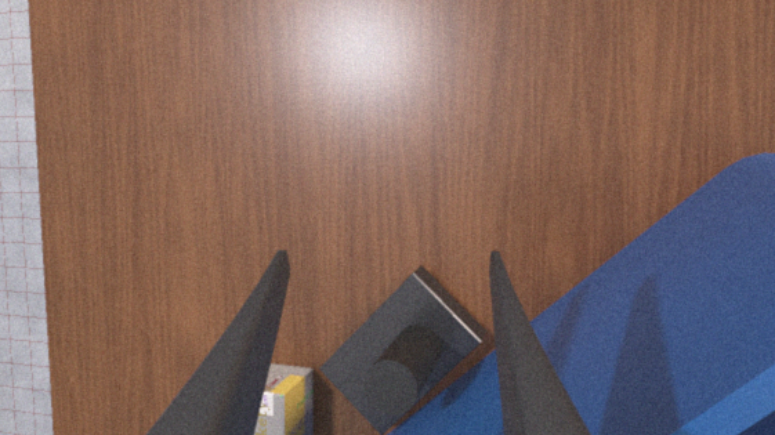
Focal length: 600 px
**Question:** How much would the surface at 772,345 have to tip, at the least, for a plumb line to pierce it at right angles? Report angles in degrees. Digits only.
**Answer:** 90

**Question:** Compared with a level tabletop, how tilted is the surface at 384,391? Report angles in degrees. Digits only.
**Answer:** 0

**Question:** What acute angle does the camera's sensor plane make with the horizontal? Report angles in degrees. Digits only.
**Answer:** 19

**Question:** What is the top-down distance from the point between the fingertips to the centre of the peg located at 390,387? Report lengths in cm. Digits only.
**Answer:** 8

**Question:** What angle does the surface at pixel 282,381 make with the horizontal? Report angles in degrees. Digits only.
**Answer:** 90

